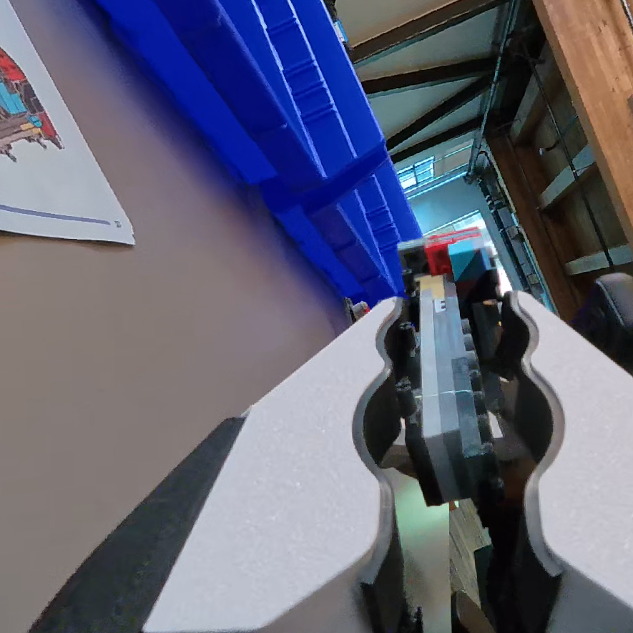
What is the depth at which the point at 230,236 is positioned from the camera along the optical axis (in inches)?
13.85

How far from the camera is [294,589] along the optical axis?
68 millimetres

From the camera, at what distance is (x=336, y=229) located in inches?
19.21

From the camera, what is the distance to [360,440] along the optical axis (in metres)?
0.09

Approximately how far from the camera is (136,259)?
9.11 inches

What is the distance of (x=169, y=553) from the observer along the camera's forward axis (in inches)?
3.02

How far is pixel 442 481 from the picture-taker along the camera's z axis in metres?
0.10

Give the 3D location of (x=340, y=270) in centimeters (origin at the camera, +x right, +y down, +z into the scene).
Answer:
(2.8, -4.1, 55.8)

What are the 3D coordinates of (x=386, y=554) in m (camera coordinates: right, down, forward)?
(0.009, 0.030, 0.070)

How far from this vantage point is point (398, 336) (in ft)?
0.39

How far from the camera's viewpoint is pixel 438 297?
0.14 meters
